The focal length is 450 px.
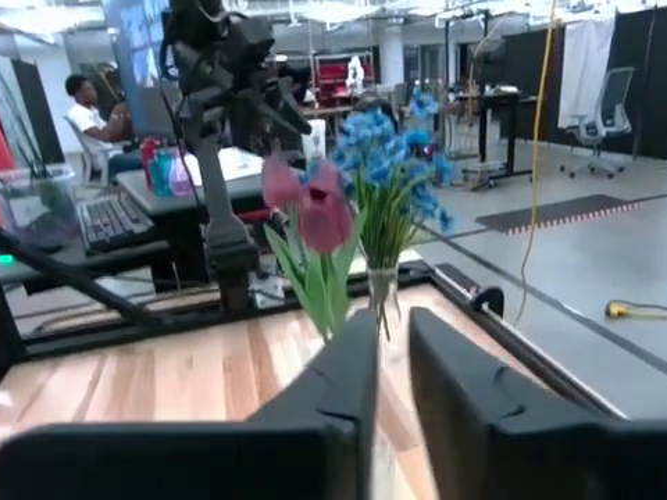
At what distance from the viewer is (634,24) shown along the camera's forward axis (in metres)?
5.23

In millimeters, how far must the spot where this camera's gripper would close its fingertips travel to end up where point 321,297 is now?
282

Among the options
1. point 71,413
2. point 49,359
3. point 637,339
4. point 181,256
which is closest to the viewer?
point 71,413

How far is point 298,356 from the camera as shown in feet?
2.29

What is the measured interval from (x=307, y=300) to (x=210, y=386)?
33.0cm

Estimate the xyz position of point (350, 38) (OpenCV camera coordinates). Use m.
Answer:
(0.205, -2.438, 5.178)

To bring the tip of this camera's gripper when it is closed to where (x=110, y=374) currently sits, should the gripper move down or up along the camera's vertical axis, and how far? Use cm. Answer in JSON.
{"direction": "down", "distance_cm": 17.1}

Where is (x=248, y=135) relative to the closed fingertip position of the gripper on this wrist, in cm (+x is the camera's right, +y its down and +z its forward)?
(-12.1, -16.2, 46.1)

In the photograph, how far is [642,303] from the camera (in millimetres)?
2607

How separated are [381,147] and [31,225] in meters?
1.05

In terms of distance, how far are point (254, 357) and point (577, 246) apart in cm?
351.5

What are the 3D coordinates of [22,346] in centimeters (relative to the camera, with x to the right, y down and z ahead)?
(-50.2, 15.6, 74.3)

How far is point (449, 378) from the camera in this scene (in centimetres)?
7.3

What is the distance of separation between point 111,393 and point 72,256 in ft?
1.79

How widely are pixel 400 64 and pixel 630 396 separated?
4.50 meters

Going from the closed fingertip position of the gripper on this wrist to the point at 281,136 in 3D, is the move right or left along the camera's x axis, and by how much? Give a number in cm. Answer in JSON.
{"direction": "left", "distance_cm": 7.8}

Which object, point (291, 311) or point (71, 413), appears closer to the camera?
point (71, 413)

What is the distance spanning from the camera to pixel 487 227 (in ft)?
13.63

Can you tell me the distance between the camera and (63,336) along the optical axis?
800mm

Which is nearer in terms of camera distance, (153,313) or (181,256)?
(153,313)

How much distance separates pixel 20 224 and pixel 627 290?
123.07 inches

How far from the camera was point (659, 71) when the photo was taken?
17.086 ft

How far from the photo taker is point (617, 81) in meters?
5.26

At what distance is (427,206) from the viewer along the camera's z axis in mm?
548

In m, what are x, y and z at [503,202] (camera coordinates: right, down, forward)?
(1.856, -0.522, 4.838)

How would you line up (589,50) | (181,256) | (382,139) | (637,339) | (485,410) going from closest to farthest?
(485,410) < (382,139) < (181,256) < (637,339) < (589,50)

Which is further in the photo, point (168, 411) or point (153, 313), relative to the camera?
point (153, 313)
